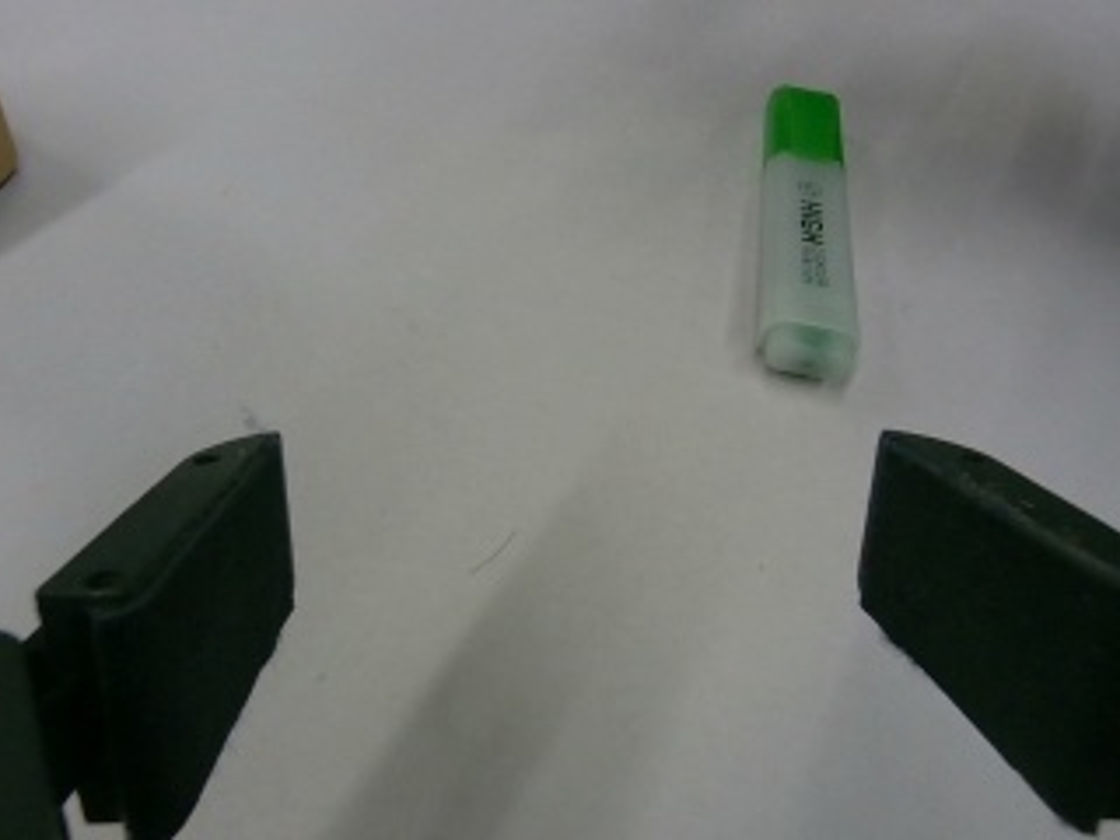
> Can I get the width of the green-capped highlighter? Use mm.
25 millimeters
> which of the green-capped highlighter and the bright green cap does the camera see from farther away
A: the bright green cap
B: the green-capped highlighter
A
